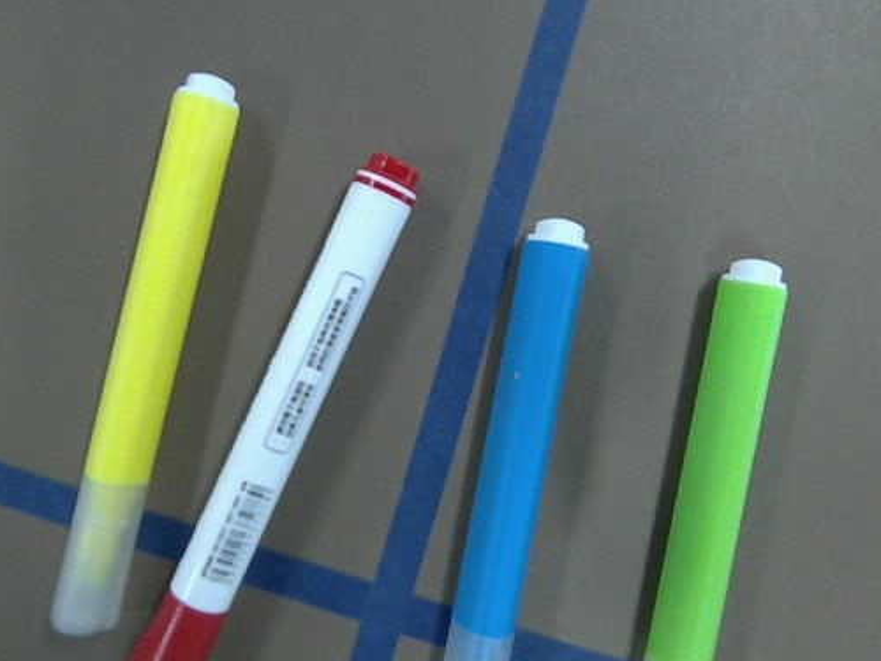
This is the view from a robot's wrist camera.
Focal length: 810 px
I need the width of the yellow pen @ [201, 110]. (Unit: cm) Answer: 1.5 cm
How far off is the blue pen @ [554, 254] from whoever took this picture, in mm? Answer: Around 185 mm.
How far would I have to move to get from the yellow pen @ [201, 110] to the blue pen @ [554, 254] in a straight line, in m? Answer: Estimated: 0.088 m.
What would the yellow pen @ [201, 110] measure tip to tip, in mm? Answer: I make the yellow pen @ [201, 110] about 134 mm.
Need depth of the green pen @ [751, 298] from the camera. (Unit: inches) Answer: Depth: 7.4 in.
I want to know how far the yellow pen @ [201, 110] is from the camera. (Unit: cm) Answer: It's roughly 18.9 cm from the lens.
